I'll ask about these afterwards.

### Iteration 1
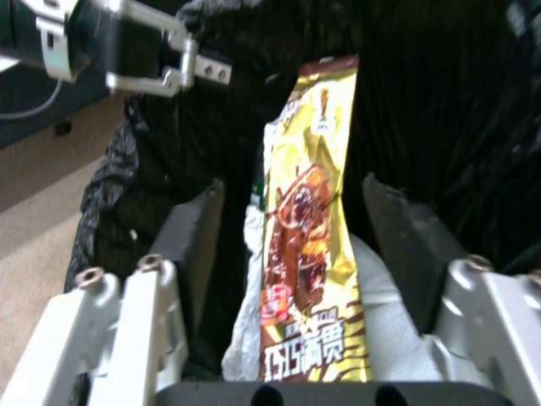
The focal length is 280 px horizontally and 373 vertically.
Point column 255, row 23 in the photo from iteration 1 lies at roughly 219mm from the camera.

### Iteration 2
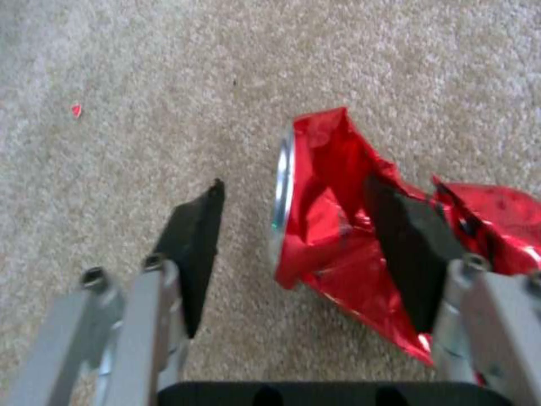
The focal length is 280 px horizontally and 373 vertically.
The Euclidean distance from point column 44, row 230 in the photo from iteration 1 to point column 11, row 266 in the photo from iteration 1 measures 98mm.
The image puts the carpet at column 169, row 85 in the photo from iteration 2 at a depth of 191mm.
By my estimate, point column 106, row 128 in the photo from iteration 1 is 881mm from the camera.
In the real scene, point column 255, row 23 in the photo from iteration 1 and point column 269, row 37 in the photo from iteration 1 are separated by 15mm, point to point.
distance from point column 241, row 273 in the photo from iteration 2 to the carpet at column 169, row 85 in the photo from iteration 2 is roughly 113mm
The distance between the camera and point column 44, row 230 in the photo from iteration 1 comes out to 763mm.
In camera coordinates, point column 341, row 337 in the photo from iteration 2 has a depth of 134mm.
